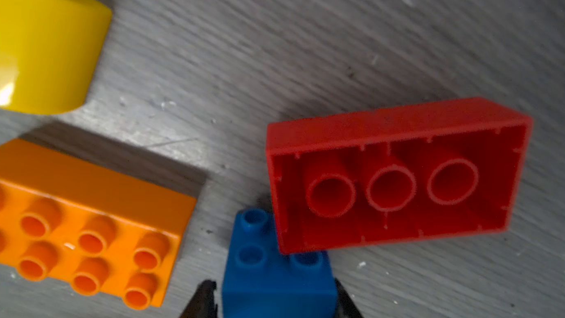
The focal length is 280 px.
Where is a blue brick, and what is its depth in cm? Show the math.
Location: (279, 316)
Edge pixels: (221, 293), (337, 293)
Apparent size = 337 − 221 = 116 px
Actual size ≈ 3.2 cm
Depth = focal length × actual size / apparent size = 280 × 3.2 / 116 = 7.7 cm
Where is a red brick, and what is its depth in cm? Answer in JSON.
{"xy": [398, 177], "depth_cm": 7.5}
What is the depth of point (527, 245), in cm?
10.3
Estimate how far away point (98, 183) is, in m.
0.088
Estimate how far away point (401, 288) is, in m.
0.111
